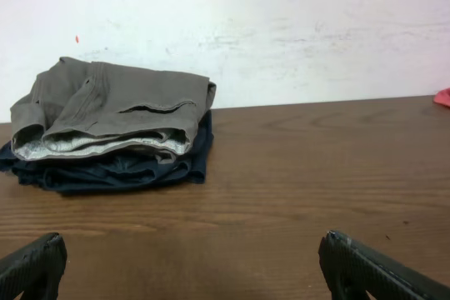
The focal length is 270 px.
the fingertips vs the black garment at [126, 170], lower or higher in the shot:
lower
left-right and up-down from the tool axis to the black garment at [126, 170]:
left: 87 mm and down: 105 mm
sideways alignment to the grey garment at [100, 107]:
left: 145 mm
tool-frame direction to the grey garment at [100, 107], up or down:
down
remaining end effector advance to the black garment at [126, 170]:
231 mm
